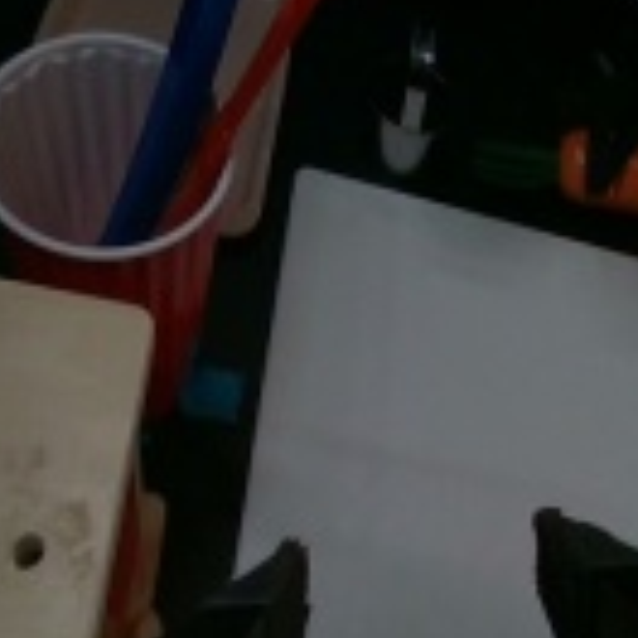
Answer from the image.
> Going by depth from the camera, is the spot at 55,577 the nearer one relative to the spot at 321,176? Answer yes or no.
Yes
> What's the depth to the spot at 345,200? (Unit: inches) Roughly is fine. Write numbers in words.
Twenty inches
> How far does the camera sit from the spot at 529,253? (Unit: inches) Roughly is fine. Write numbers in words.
Twenty inches
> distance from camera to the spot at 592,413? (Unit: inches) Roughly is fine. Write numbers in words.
Seventeen inches
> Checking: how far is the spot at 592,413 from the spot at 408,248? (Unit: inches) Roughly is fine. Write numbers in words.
Five inches
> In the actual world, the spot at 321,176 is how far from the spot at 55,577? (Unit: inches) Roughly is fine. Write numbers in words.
Twelve inches
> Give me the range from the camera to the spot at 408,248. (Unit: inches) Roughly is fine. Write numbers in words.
Nineteen inches
